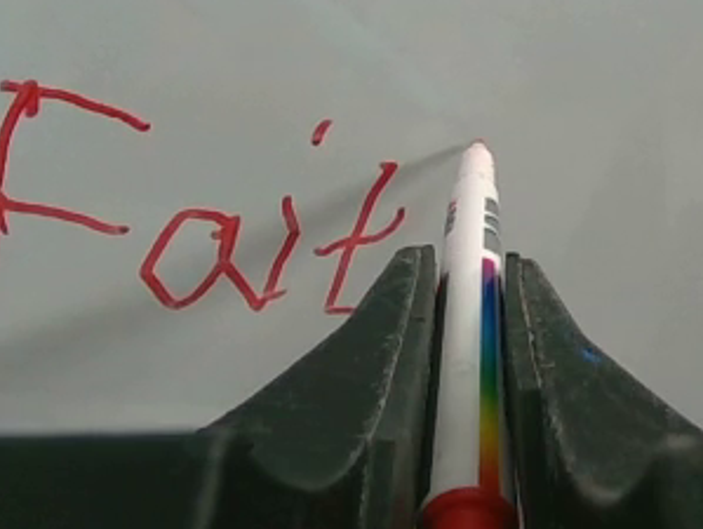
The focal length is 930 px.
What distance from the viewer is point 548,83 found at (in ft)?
0.699

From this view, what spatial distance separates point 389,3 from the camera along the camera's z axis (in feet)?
0.589

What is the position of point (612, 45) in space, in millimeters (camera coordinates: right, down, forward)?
(63, -53, 213)

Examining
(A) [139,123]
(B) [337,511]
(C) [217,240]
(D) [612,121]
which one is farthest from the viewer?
(D) [612,121]

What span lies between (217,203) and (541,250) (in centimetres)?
10.1

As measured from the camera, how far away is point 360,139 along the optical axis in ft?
0.660

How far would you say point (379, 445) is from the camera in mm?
76

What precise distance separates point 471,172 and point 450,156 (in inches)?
1.15

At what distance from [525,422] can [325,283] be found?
0.145m

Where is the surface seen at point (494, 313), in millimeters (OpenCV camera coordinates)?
(20, 7, 130)

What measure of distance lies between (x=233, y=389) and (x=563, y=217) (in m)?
0.097

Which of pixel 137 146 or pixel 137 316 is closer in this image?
pixel 137 146

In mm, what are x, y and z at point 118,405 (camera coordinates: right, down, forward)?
(-52, 31, 224)

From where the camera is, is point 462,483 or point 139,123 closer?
point 462,483

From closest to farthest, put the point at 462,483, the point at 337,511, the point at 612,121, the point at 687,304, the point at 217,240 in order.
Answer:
the point at 337,511
the point at 462,483
the point at 217,240
the point at 612,121
the point at 687,304

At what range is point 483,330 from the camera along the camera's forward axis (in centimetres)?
12.4

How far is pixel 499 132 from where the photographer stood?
0.713 feet

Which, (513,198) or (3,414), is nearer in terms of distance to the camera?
(3,414)

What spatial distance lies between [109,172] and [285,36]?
42mm

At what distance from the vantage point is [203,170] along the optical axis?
0.622ft

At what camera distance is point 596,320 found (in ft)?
0.964

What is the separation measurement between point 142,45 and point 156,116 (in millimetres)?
15

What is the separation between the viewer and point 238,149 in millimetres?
189
